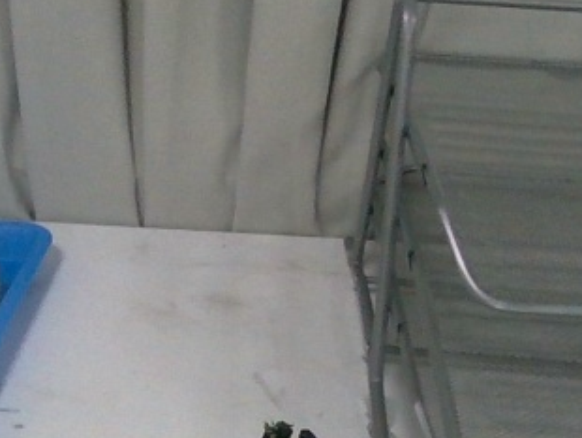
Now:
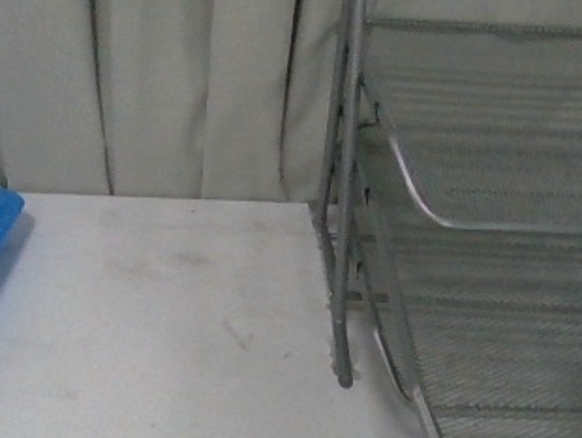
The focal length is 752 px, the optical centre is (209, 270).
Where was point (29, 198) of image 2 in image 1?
[57, 230]
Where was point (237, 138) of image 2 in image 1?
[272, 173]
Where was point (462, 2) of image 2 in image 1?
[513, 39]
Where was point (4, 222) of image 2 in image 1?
[33, 258]
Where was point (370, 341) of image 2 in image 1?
[409, 406]
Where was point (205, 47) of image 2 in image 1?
[241, 81]
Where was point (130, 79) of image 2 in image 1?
[162, 112]
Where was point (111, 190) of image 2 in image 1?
[141, 222]
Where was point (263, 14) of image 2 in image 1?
[302, 48]
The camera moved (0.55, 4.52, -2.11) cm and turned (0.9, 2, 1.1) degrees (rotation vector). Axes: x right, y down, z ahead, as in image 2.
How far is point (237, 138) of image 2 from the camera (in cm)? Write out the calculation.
In image 1: (272, 173)
Lens distortion: small
Without the rotation = (272, 173) rotated by (-0.9, -2, -1.1) degrees = (244, 184)
Disparity in y = 184 - 138 = 46 px
Pixels from centre = 184 - 270 = -86 px
Depth = (focal length * move down - pixels from centre * move ahead) / disparity = (752 * 4.52 - (-86) * (-2.11)) / 46 = (3399.04 - 181.46) / 46 = 3217.58 / 46 = 69.9 cm
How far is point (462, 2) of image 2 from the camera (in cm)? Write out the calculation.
In image 1: (513, 39)
Lens distortion: small
Without the rotation = (513, 39) rotated by (-0.9, -2, -1.1) degrees = (477, 49)
Disparity in y = 49 - 2 = 47 px
Pixels from centre = 49 - 270 = -221 px
Depth = (focal length * move down - pixels from centre * move ahead) / disparity = (752 * 4.52 - (-221) * (-2.11)) / 47 = (3399.04 - 466.31) / 47 = 2932.73 / 47 = 62.4 cm
